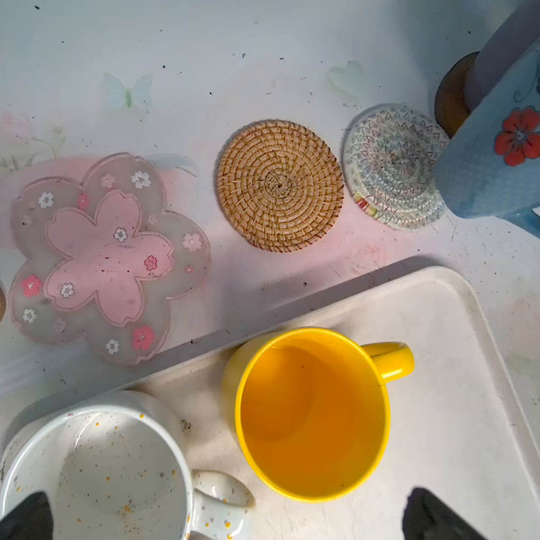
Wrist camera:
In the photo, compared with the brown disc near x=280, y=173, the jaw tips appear lower.
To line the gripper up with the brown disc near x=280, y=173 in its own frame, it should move 4 cm right and 3 cm up.
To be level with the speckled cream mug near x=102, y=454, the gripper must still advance 12 cm.
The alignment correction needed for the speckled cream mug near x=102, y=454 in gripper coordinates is 9 cm left and 13 cm down.
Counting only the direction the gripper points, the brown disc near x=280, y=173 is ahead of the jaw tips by 25 cm.
